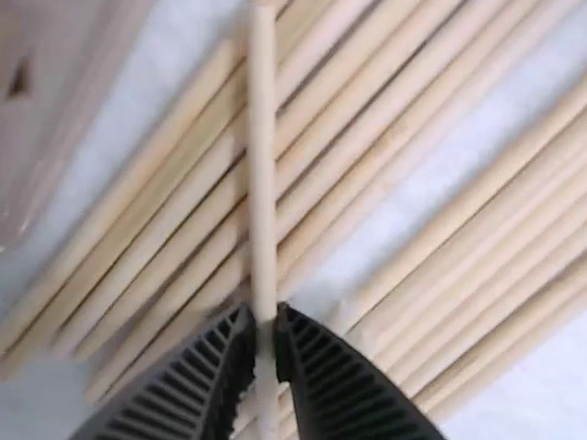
Query: distance camera the basket wall near (4, 100)
I need it in cm. Just the number.
Result: 6
Query: The spot at pixel (75, 331) and the single chopstick near (262, 154): which of them is farther from the lens?
Result: spot at pixel (75, 331)
Query: What distance is there between the single chopstick near (262, 154) and the basket wall near (4, 100) (cm)? Just the number.
Result: 5
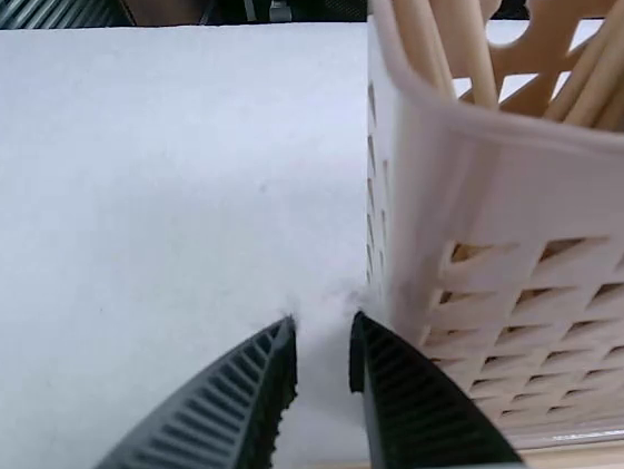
Query: distance camera the table near (137, 186)
I need it in cm. Just the number.
Result: 29
Query: The spot at pixel (107, 432) and the white lattice basket near (503, 243): which of them is farther from the lens?
Result: spot at pixel (107, 432)
Query: What distance is there between the spot at pixel (107, 432) and the white lattice basket near (503, 243) (cm)? Just the number.
Result: 18
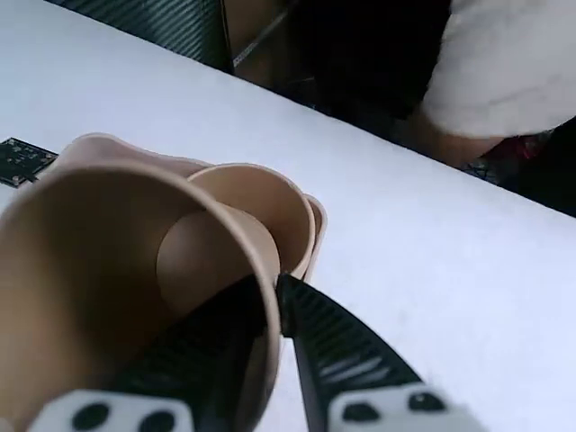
Query: distance camera the spot at pixel (486, 274)
I need it in cm. Just the number.
Result: 37
Query: The spot at pixel (532, 239) and the spot at pixel (196, 342): which of them is farther from the lens?
Result: spot at pixel (532, 239)
Query: What distance is there between the spot at pixel (91, 86) and the spot at pixel (66, 31) (cm)? Just the number.
Result: 12
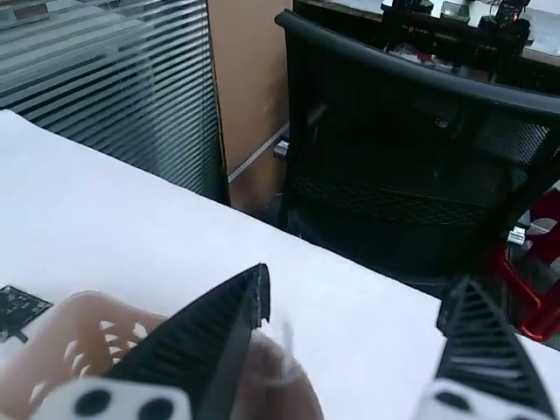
Query: distance camera the basket near (61, 351)
I need it in cm. Just the number.
Result: 23
Query: The spot at pixel (263, 169) and the spot at pixel (392, 325): which of them is farther from the lens?
Result: spot at pixel (263, 169)
Query: What distance is there between the spot at pixel (263, 169) and the basket near (61, 351) (cm)? Just the number.
Result: 151
